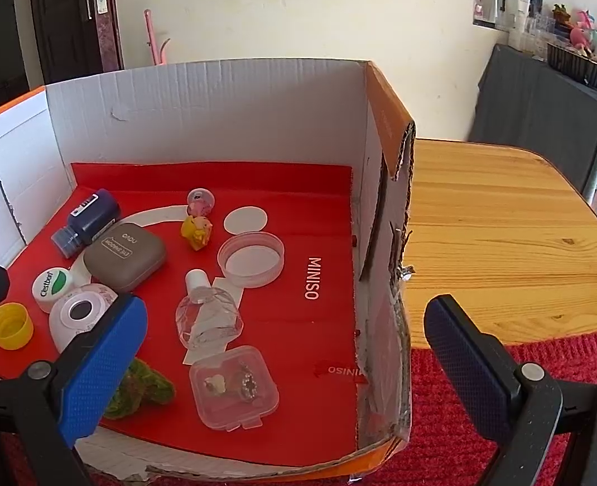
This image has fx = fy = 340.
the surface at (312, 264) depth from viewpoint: 21.3 cm
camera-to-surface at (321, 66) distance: 20.7 cm
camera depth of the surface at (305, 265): 21.3 cm
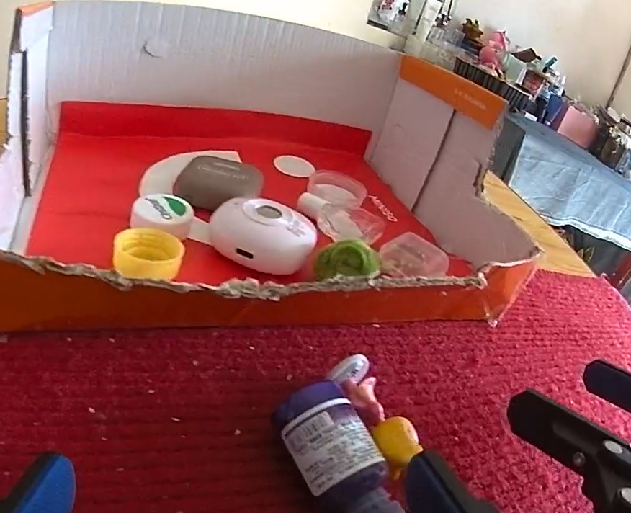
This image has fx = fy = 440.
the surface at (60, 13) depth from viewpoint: 23.1 cm
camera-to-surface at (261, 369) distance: 17.0 cm
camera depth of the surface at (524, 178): 92.8 cm
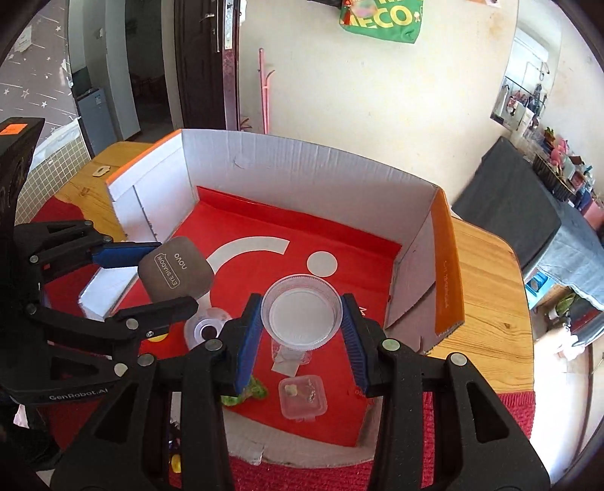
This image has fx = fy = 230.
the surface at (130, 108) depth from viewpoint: 171.5 cm
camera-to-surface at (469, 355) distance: 18.4 cm
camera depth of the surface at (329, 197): 22.8 cm
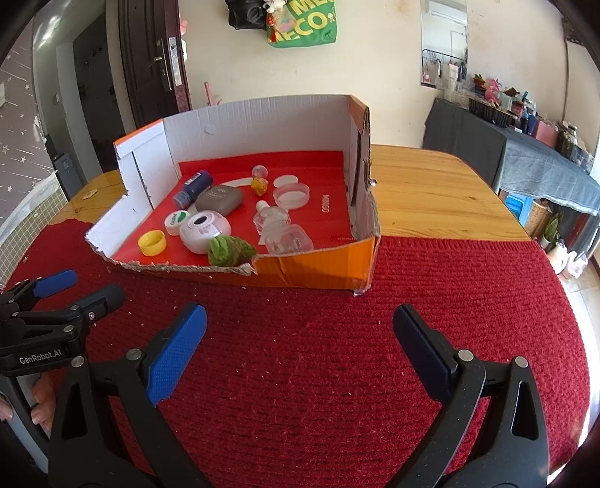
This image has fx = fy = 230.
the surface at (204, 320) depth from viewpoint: 10.4 cm
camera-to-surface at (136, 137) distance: 22.6 cm
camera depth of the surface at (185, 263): 19.1 cm
